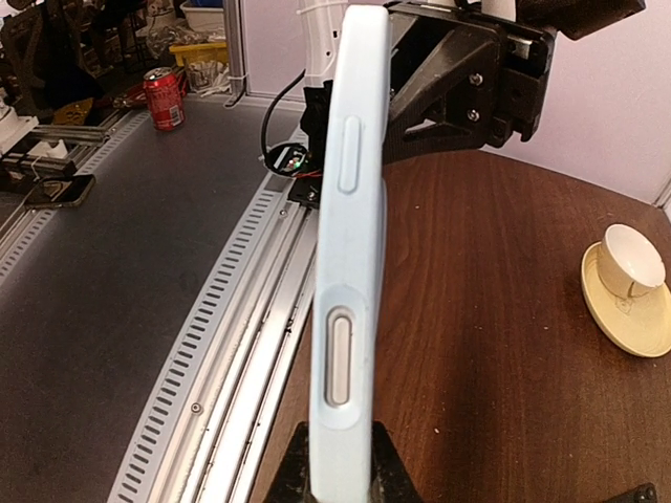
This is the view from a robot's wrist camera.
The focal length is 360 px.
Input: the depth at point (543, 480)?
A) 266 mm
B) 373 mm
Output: A)
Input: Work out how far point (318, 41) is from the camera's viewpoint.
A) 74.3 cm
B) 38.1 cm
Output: B)
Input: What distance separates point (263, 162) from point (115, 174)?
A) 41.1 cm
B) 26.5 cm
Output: B)
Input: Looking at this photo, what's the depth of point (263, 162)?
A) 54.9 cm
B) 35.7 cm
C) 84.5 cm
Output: A)
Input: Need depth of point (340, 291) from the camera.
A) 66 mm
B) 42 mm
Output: A)
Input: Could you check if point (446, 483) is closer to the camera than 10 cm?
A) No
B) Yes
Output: A)
